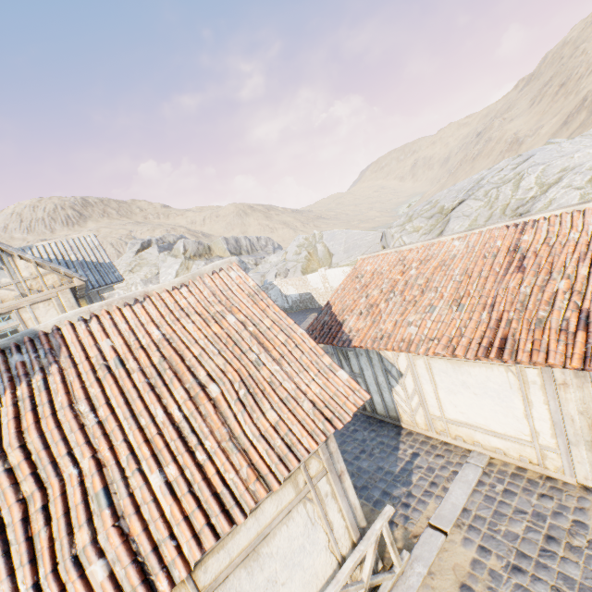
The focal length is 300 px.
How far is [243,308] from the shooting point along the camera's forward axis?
6082 millimetres

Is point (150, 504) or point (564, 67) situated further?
point (564, 67)

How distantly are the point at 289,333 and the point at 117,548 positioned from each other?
3.75 m

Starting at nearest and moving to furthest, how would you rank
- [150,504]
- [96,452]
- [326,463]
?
1. [150,504]
2. [96,452]
3. [326,463]

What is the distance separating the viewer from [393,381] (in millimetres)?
8016

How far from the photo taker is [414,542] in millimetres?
5477

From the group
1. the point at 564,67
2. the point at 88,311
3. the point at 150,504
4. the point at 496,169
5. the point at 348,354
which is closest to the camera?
the point at 150,504

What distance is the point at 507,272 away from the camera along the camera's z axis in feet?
19.7

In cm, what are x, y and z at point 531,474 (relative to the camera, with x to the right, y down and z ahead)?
(469, 357, 590)

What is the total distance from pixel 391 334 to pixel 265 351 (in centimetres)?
304

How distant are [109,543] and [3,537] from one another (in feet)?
3.55

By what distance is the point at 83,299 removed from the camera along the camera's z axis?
13539 millimetres

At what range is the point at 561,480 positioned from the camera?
18.4 ft

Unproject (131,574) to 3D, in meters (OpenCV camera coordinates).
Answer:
(-1.73, 2.95, 3.13)

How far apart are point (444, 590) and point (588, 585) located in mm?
1937

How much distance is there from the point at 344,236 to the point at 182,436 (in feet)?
88.4

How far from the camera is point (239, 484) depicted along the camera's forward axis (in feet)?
12.7

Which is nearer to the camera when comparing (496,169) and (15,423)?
(15,423)

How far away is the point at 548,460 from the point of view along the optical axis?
5.67 m

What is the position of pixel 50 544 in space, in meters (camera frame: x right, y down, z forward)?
(-2.65, 2.68, 3.20)

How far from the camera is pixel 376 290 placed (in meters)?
8.62

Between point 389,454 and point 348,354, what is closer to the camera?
point 389,454

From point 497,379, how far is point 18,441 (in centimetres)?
779
